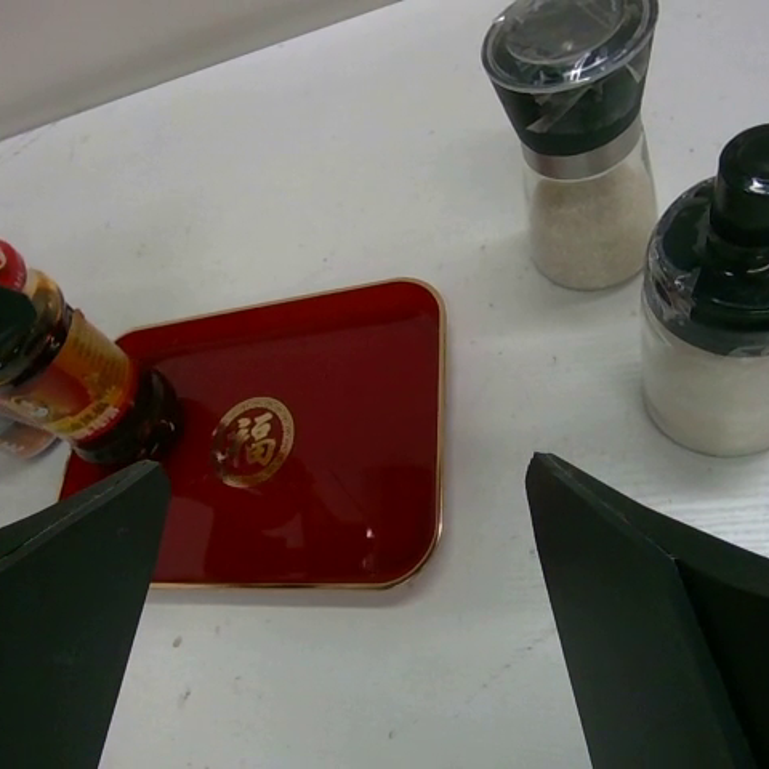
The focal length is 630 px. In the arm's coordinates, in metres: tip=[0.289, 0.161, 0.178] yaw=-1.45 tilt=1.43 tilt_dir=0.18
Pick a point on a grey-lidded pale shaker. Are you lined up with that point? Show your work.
Grey-lidded pale shaker: pixel (571, 144)
Going straight down, the gripper lands at: (499, 606)
Gap right in the image: about 0.070 m
Gap up in the image: about 0.148 m
Image right, in the arm's axes = (cos(yaw), sin(yaw)) = (cos(-1.45), sin(-1.45)) = (0.121, -0.993)
Image up, in the arm's axes = (-sin(yaw), cos(yaw)) = (0.993, 0.121)
Move = gap right * image right + gap up * image up = 0.070 * (0.121, -0.993) + 0.148 * (0.993, 0.121) = (0.155, -0.052) m
Goal = tip + move = (0.289, 0.161) + (0.155, -0.052) = (0.444, 0.109) m
Distance to move = sqrt(0.155^2 + (-0.052)^2) = 0.163 m
Lined up (within 0.02 m)? 0.163 >= 0.02, so no
